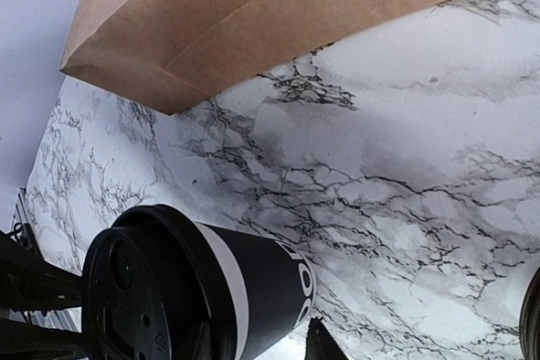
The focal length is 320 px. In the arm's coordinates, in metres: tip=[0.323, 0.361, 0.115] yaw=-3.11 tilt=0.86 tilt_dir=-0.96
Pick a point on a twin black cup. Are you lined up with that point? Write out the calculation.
Twin black cup: pixel (164, 272)
Where the gripper would land if lowered straight down: (349, 294)
Offset right in the picture ≈ -0.023 m
Offset up in the picture ≈ 0.022 m
Picture right, in the arm's axes = (cos(yaw), sin(yaw)) = (cos(-3.11), sin(-3.11)) = (-1.000, -0.032)
Picture up, in the arm's axes = (-sin(yaw), cos(yaw)) = (0.032, -1.000)
Move = offset right × picture right + offset up × picture up = -0.023 × (-1.000, -0.032) + 0.022 × (0.032, -1.000) = (0.024, -0.021) m
New position = tip + move = (0.323, 0.361) + (0.024, -0.021) = (0.347, 0.340) m
Distance to move = √(0.024² + (-0.021)²) = 0.032 m
Lined up (within 0.02 m)? 0.032 ≥ 0.02, so no
